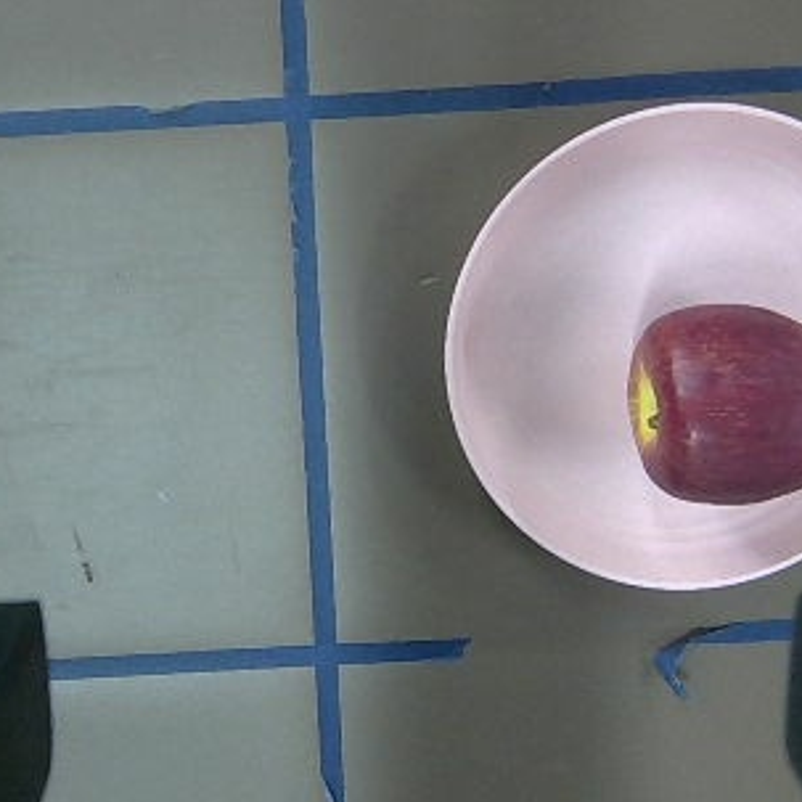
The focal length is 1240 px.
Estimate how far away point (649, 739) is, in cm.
55.1
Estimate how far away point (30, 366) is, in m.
0.52
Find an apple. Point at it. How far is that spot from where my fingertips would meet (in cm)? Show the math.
Where the fingertips would meet: at (415, 632), depth ≈ 15.9 cm
Apple: at (739, 403), depth ≈ 44.2 cm
Forward = object depth - fingertip depth = 44.2 - 15.9 = 28.3 cm
Right of the fingertips ≈ 13.6 cm
Down from the fingertips ≈ -1.3 cm
Straight-line distance = √(forward² + right² + down²) = √(28.3² + 13.6² + (-1.3)²) = 31.4 cm
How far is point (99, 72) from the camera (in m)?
0.50
